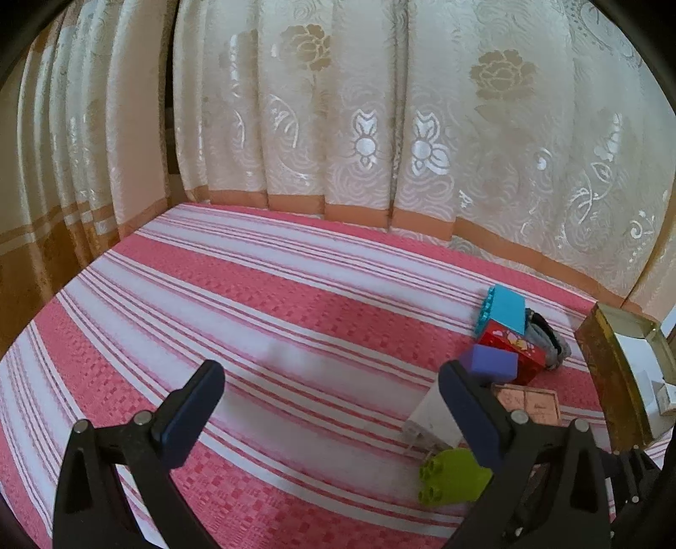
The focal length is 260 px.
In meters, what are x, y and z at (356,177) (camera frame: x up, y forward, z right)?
(0.147, 0.319, 0.034)

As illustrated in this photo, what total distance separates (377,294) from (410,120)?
20.3 centimetres

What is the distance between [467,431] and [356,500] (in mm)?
85

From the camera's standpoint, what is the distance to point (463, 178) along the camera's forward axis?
0.30m

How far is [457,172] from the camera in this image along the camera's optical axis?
0.27 metres

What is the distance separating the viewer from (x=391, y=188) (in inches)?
12.58

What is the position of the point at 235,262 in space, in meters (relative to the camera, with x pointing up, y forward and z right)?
(0.030, 0.280, -0.108)

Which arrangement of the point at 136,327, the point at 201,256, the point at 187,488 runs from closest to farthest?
the point at 187,488
the point at 136,327
the point at 201,256

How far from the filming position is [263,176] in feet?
1.19

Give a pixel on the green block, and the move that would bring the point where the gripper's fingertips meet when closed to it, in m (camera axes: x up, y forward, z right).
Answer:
(454, 475), offset (-0.063, -0.033, 0.065)

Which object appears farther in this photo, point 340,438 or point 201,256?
point 201,256

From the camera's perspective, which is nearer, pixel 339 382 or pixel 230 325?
pixel 339 382

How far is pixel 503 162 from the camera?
251 millimetres

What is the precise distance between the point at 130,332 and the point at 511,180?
466 millimetres

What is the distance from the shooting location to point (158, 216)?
1.249 feet

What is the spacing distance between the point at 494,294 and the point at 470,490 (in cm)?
18.4

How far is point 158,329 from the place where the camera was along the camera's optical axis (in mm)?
194

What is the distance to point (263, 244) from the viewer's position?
312 mm
